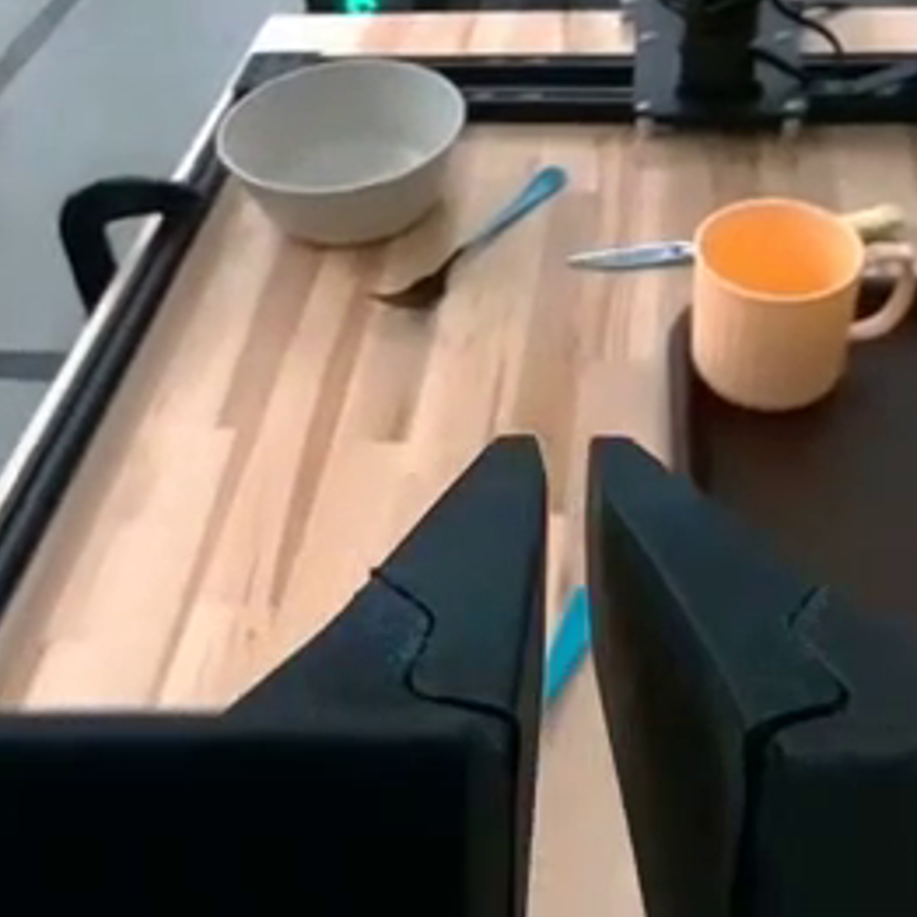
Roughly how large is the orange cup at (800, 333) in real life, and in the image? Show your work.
Actual size: about 11.1 cm
Edges: (795, 406), (810, 203)
Size in the image = sqrt((810 - 795)^2 + (406 - 203)^2) = 204 px
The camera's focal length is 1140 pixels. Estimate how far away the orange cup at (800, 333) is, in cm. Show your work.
Distance = focal length * actual size / size in the image = 1140 * 11.1 / 204 = 62.0 cm
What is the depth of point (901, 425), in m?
0.619
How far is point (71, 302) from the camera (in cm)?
214.2
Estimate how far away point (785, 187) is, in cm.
79.3
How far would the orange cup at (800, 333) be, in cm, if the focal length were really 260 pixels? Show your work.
Distance = focal length * actual size / size in the image = 260 * 11.1 / 204 = 14.1 cm
